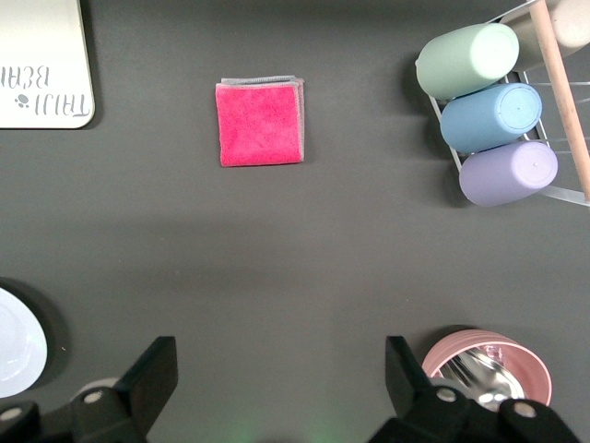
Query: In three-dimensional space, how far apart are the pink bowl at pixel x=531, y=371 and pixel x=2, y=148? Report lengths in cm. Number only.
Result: 87.8
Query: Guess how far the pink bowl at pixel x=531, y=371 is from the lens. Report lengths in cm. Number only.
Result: 54.8
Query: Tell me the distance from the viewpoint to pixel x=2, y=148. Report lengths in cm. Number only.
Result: 53.4
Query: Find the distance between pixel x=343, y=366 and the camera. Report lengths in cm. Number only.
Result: 62.4
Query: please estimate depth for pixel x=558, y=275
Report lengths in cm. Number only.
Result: 57.8
